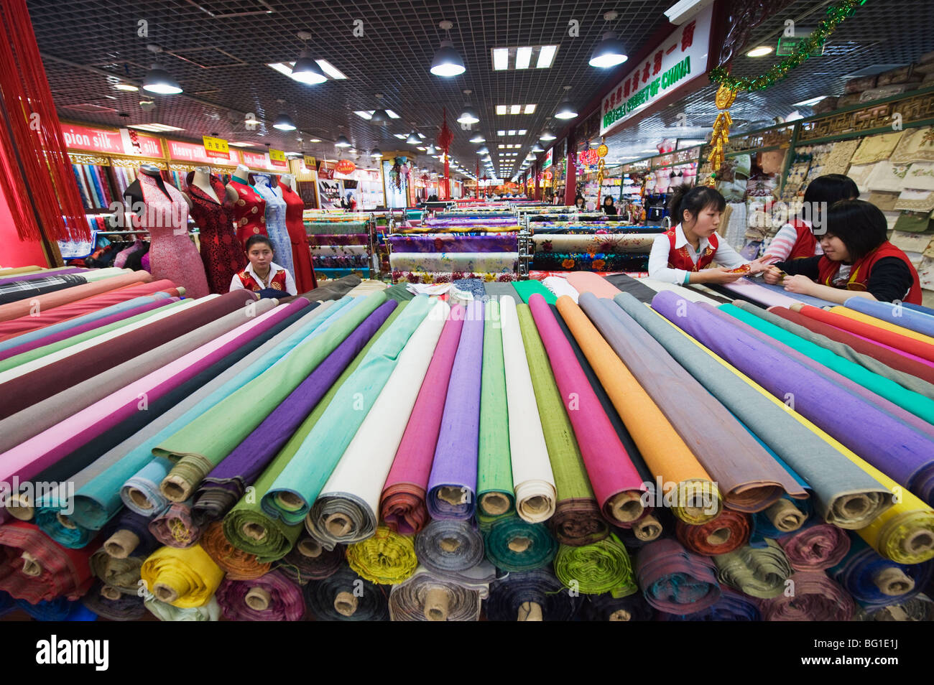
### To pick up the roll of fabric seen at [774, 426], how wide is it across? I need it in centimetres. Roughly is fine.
10

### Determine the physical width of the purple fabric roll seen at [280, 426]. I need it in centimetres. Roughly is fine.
9

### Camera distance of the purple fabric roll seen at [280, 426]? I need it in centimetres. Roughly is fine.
141

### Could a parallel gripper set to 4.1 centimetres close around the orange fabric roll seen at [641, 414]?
No.

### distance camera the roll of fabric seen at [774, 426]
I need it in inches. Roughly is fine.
51

